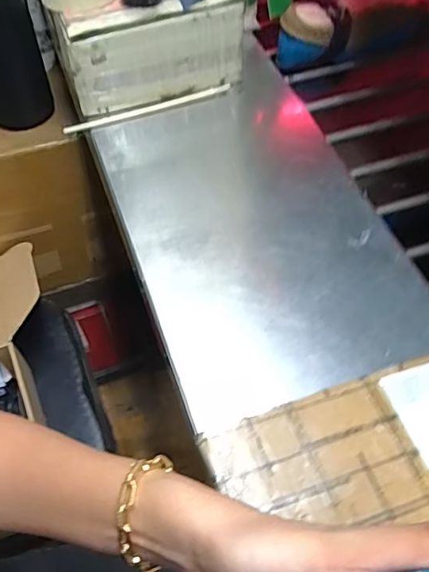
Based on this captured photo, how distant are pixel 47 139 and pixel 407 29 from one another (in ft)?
1.66

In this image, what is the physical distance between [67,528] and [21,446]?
0.192 feet

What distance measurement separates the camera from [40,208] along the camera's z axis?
82.3 cm

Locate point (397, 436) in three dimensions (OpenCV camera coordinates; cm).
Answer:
(13.5, 11.4, 37.5)

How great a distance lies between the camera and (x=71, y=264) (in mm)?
941

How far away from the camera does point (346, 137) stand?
0.69m

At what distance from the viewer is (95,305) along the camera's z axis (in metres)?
1.09

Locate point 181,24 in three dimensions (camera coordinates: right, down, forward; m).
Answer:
(-0.038, -0.265, 0.609)

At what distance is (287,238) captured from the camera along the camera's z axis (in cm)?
50.9

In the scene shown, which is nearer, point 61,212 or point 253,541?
point 253,541

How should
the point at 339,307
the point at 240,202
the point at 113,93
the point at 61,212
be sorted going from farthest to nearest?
1. the point at 61,212
2. the point at 113,93
3. the point at 240,202
4. the point at 339,307

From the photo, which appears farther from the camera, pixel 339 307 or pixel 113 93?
pixel 113 93

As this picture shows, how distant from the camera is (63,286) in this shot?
977mm

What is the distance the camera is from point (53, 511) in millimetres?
265

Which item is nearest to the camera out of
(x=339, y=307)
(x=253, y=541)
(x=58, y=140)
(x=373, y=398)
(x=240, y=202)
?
(x=253, y=541)

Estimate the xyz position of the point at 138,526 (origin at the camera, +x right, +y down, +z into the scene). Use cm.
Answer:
(-3.7, 11.8, 23.3)

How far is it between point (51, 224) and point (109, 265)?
151mm

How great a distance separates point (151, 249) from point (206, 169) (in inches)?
9.15

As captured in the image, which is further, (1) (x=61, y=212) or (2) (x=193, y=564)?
(1) (x=61, y=212)

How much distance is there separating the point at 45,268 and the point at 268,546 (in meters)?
0.81

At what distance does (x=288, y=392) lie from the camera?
1.315 feet

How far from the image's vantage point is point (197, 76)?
64.6 cm

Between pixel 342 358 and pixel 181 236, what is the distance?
0.637 feet
